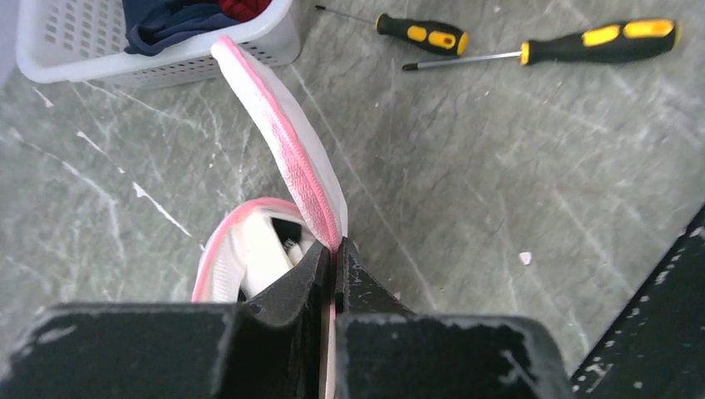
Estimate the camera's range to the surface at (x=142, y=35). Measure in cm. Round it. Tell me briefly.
The depth is 26 cm.
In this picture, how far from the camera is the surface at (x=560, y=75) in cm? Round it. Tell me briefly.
29 cm.
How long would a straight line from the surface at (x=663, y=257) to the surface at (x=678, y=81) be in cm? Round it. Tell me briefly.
It's about 13 cm.
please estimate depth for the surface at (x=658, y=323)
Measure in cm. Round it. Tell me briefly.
The depth is 25 cm.
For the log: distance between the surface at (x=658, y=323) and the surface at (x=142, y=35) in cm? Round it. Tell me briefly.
Around 42 cm.
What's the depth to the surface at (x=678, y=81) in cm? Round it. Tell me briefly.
27 cm from the camera.
